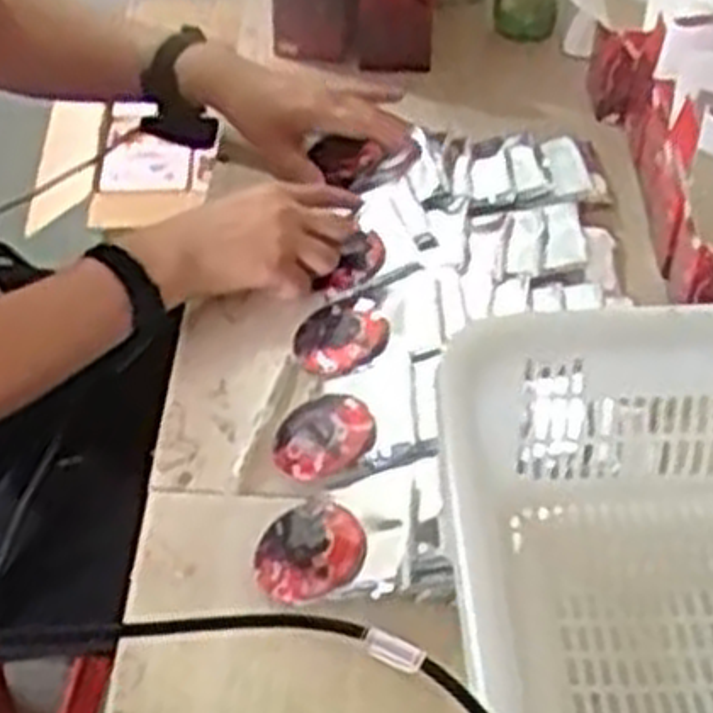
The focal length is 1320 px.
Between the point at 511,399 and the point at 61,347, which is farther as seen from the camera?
the point at 61,347

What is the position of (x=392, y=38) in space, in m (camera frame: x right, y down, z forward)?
(0.036, -0.310, 1.273)

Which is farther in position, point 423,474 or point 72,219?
point 72,219

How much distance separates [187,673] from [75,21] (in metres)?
0.623

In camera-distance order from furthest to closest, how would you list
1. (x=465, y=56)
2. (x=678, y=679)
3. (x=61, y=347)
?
(x=465, y=56)
(x=61, y=347)
(x=678, y=679)

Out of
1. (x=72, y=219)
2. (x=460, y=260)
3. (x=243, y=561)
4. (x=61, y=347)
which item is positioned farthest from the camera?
(x=72, y=219)

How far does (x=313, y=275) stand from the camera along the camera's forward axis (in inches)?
41.26

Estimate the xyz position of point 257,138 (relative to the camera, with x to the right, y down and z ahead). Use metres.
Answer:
(-0.088, -0.192, 1.155)

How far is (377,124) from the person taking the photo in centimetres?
113.8

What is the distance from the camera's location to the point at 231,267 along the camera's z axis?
100.7 cm

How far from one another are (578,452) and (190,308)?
0.471m

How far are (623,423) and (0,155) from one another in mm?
1370

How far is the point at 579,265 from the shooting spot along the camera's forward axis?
1074 millimetres

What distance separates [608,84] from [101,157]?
83.3 centimetres

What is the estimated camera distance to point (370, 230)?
3.607 ft

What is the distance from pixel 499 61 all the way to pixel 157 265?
0.509m

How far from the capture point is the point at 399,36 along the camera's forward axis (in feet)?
4.171

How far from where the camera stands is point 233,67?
1.180 m

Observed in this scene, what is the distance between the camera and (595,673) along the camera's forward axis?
625 millimetres

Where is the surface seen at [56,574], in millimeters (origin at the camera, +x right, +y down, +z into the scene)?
(-238, 173, 1055)

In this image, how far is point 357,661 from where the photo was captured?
0.825 metres

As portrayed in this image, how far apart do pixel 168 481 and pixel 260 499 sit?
73 mm

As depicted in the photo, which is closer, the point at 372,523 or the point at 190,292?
the point at 372,523
